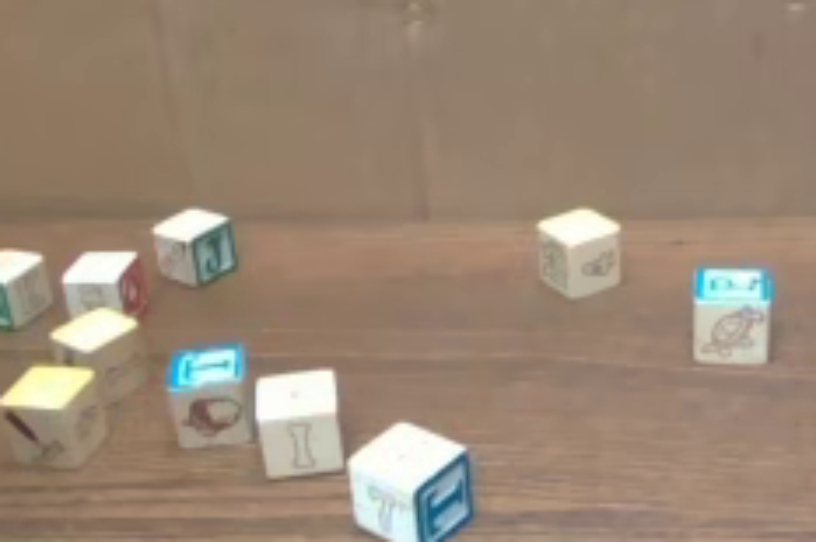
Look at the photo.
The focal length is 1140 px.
Operator: From this view, does the white cube located at [411, 463] appear wider than 23 millimetres?
(A) Yes (B) No
Robot: A
Operator: Could you work out how the pale cube located at [295, 400] must move to reach the white cube located at [411, 463], in terms of the camera's left/right, up/down and forward/back?
(A) right by 41 millimetres, down by 16 millimetres and back by 47 millimetres (B) left by 41 millimetres, down by 16 millimetres and back by 47 millimetres
Robot: A
